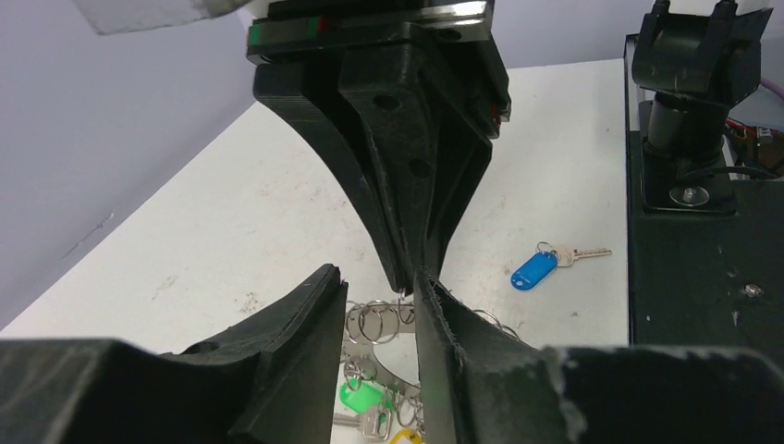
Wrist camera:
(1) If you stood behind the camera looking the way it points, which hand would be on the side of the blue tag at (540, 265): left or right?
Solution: right
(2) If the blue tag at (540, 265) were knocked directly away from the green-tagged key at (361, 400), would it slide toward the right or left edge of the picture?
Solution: right
